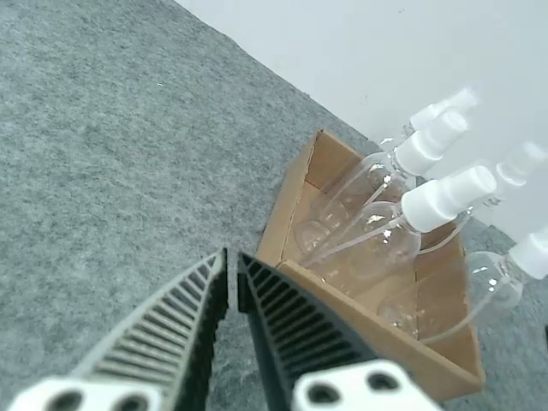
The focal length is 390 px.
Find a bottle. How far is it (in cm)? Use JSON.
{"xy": [383, 175], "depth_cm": 24.3}
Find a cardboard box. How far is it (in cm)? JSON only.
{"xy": [446, 367], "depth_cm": 22.6}
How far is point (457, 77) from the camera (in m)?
0.407
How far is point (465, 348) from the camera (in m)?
0.251
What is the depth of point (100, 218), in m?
0.212
